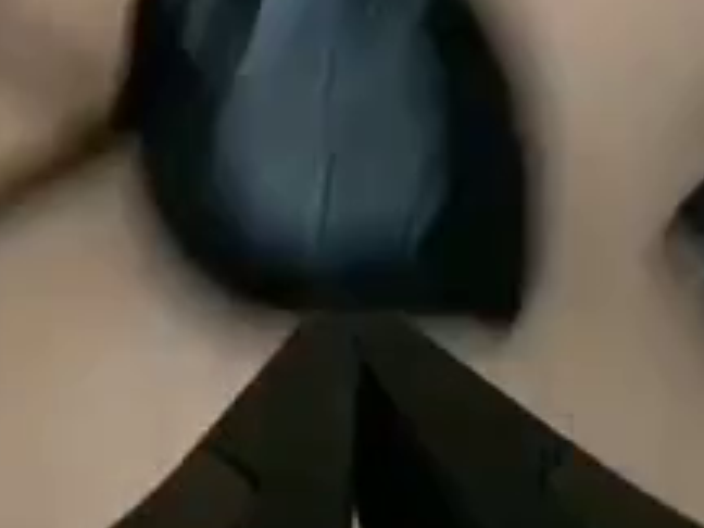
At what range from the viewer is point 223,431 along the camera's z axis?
0.077 meters

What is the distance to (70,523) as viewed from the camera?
24.3 centimetres

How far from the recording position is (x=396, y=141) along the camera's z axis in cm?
22.7

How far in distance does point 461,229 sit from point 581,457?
0.156m

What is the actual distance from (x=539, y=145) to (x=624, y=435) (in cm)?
6.5

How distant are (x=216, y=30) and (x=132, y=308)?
6.9 centimetres

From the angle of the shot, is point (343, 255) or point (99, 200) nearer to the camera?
point (343, 255)

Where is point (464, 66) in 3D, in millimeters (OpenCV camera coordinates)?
(24, -43, 233)

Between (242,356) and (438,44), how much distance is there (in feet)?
0.274

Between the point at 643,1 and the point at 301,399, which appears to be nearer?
the point at 301,399

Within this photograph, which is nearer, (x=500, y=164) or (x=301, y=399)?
(x=301, y=399)

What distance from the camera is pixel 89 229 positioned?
0.251 meters

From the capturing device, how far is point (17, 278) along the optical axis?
25.0 cm

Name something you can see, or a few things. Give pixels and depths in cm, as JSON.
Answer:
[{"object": "rounded plate", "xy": [330, 122], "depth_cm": 22.7}]

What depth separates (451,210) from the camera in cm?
22.9

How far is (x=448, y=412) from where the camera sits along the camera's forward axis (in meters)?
0.081

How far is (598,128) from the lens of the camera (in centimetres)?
24.3

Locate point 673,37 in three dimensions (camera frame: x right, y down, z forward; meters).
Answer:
(0.071, -0.051, 0.243)
